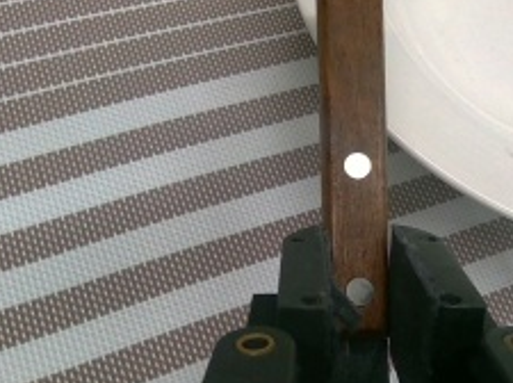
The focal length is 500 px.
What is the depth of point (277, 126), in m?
0.17
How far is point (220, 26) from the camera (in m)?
0.18
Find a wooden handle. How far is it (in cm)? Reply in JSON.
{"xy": [356, 249], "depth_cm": 9.5}
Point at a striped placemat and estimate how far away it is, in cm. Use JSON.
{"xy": [74, 128], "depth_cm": 16.1}
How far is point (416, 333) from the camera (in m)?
0.08
